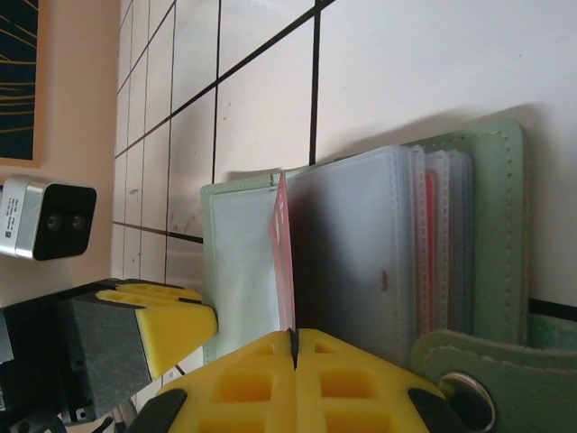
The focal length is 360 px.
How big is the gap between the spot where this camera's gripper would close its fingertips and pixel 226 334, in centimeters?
9.5

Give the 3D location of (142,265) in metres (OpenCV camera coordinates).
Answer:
(-0.155, 0.048, 0.378)

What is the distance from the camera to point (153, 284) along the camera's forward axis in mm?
222

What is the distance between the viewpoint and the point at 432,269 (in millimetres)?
86

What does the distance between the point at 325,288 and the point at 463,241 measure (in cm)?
4.6

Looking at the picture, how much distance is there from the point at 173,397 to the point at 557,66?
0.098m

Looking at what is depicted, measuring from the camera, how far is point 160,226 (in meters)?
0.323

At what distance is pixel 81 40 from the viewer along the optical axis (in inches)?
23.27

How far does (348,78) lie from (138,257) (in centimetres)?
34.4

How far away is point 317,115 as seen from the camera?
0.450ft

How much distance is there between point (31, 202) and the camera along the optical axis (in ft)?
0.587

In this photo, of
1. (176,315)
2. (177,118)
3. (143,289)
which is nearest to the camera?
(176,315)

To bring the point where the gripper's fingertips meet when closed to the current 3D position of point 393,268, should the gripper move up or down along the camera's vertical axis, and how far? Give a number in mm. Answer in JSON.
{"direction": "up", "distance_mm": 23}

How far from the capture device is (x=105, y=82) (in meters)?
0.608

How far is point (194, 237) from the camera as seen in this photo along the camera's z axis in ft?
0.815

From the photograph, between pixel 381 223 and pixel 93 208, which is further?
pixel 93 208

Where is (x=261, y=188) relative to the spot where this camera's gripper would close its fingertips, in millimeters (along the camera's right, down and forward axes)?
(-14, -48, 67)

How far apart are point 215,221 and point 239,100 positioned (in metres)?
0.068

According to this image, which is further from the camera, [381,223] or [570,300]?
[381,223]

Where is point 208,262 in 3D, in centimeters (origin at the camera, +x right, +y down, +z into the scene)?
(-4.3, 2.3, 19.3)

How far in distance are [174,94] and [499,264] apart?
0.284 meters

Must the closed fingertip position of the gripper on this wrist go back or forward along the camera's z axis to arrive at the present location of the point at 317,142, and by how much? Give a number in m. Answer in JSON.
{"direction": "forward", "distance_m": 0.044}

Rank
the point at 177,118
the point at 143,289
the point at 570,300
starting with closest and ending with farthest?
the point at 570,300 → the point at 143,289 → the point at 177,118

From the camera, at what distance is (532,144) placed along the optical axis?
7.5 cm

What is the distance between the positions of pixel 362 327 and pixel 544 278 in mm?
45

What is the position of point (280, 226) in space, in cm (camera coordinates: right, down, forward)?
(-0.3, 0.2, 12.3)
